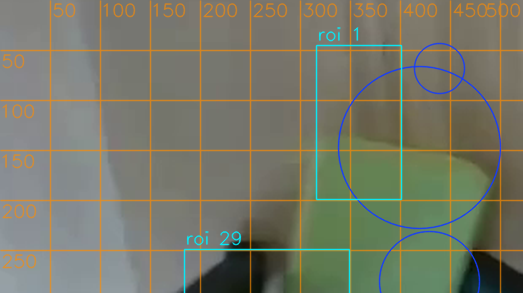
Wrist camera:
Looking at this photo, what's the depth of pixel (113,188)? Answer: about 3.4 inches
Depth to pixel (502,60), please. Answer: about 3.1 inches
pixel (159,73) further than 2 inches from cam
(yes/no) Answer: yes
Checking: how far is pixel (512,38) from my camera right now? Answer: about 3.0 inches
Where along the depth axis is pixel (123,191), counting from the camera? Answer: about 3.4 inches
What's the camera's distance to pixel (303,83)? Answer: about 3.2 inches
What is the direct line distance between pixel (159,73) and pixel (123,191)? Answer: about 0.8 inches
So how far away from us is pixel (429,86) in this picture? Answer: about 3.1 inches
